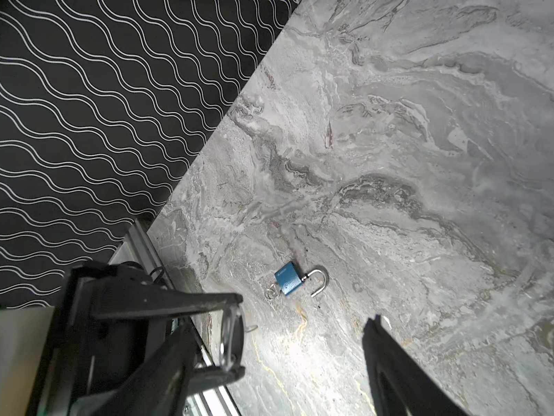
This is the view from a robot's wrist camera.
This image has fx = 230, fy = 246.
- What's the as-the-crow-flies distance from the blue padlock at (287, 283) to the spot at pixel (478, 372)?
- 9.1 in
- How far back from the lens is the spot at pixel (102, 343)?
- 5.3 in
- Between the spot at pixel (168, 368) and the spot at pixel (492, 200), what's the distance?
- 14.1 in
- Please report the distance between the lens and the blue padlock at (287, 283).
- 14.2 in
